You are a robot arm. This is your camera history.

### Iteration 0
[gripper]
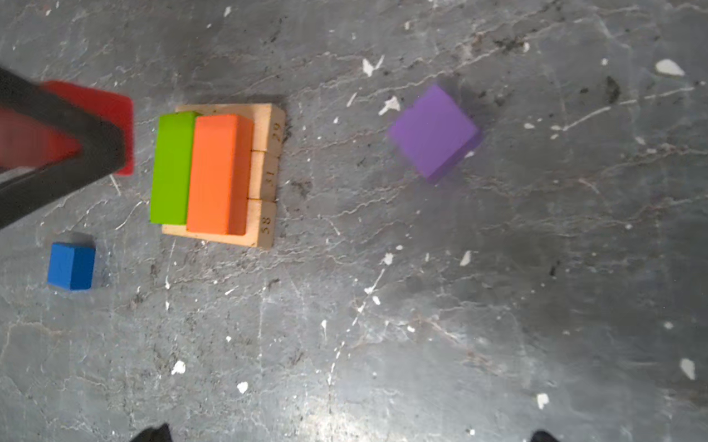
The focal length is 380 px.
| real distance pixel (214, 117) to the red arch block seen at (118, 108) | 6 cm |

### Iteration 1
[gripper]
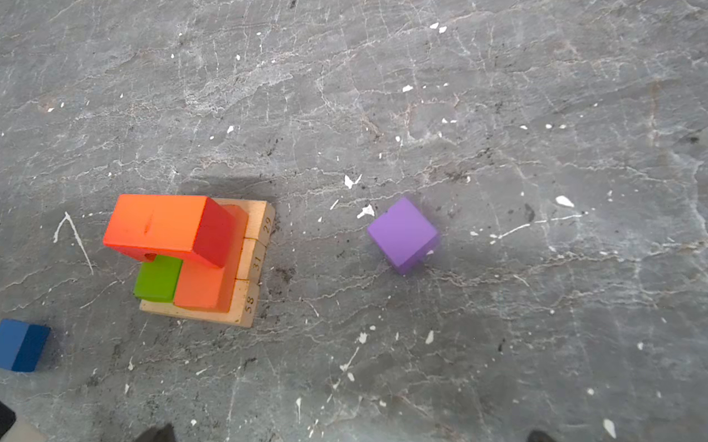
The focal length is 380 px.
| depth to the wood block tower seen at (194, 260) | 20 cm |
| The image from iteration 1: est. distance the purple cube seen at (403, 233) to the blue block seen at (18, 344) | 27 cm |
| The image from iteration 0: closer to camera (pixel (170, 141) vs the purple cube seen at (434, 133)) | the purple cube seen at (434, 133) |
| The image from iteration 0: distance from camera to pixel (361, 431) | 18 cm |
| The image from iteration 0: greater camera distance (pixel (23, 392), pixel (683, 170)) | pixel (23, 392) |
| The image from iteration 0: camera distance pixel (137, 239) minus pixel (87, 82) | -4 cm |
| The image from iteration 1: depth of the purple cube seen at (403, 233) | 21 cm |
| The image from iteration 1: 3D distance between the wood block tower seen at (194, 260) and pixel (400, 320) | 12 cm |
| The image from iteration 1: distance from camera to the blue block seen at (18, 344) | 25 cm |
